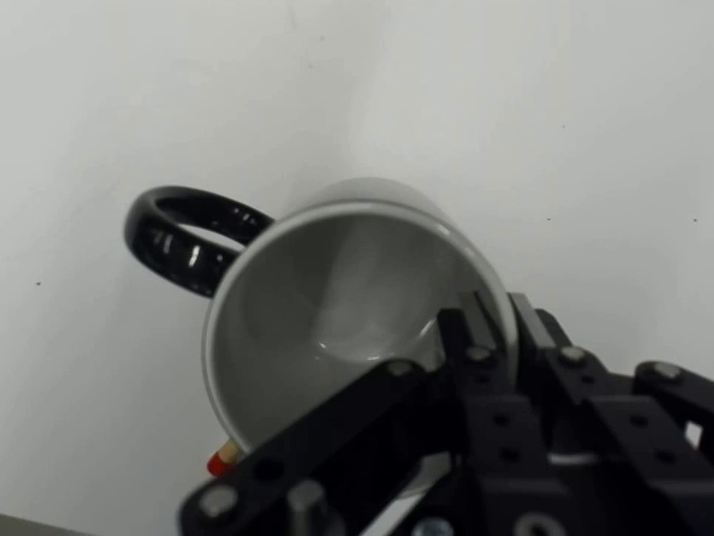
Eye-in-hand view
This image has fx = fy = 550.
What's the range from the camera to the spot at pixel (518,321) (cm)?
15.0
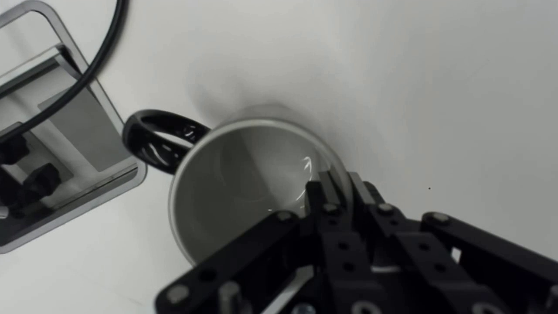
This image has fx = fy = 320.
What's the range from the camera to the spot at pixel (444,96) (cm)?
26.0
